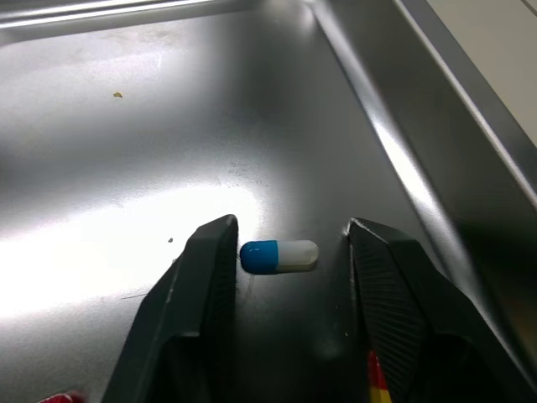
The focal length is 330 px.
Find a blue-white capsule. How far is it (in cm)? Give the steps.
Location: (262, 256)
Edge pixels: (240, 257), (317, 257)
Span in the image = 317 - 240 = 77 px
Real span: about 2.3 cm
Distance = focal length * real span / span in the image = 330 * 2.3 / 77 = 9.9 cm
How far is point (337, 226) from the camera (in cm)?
10.3
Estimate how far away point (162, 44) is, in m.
0.14
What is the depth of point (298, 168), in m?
0.11
